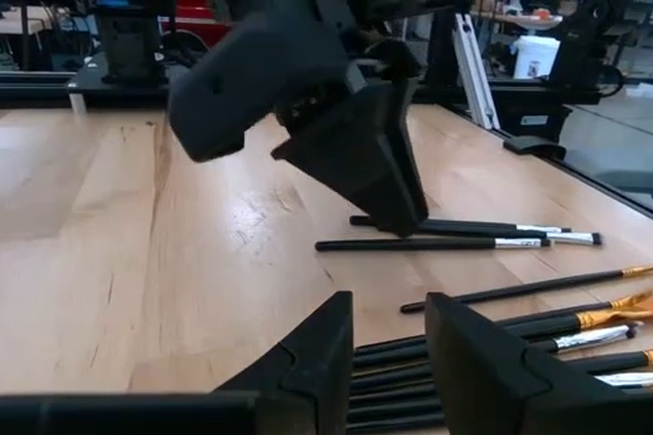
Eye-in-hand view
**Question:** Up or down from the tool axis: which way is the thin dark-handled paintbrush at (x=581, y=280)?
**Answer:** down

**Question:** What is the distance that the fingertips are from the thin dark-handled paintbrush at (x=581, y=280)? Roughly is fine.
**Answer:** 16 cm

